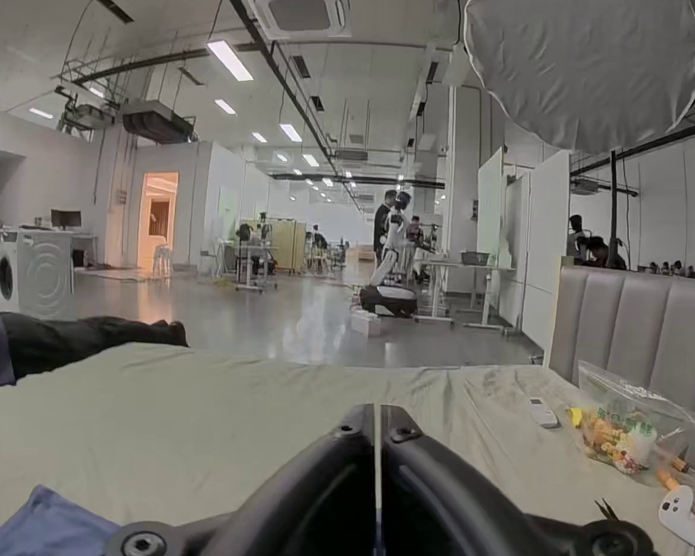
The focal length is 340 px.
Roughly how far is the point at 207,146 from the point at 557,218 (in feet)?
22.856

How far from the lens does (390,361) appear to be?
2.519 meters

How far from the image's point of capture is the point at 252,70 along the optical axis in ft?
18.152

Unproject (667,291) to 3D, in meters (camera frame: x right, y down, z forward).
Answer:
(0.660, 0.036, 0.484)

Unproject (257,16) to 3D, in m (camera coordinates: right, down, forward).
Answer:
(-1.051, -2.792, 2.849)

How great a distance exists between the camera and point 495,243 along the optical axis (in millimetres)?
3756

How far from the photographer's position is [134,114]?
17.906 ft

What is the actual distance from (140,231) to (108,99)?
3.066m

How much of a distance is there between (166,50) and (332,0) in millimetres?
4200

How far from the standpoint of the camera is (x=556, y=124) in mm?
962

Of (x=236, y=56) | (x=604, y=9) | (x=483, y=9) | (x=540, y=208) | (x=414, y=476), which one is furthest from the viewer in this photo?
(x=236, y=56)

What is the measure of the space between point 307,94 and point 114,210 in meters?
5.142

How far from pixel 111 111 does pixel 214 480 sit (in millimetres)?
8273

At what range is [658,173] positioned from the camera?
4.601m

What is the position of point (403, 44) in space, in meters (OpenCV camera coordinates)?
(0.981, -4.433, 5.330)

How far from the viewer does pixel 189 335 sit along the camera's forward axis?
2.942m

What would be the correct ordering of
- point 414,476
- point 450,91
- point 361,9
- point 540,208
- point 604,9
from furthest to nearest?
point 450,91 > point 361,9 > point 540,208 > point 604,9 > point 414,476

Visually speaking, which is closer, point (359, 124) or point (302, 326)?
point (302, 326)

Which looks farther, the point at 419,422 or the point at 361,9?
the point at 361,9

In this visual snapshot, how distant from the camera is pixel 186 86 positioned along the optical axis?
6291 mm

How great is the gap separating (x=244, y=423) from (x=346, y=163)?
7452 mm

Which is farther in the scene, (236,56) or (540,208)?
(236,56)

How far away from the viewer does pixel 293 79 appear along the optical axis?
6207 mm
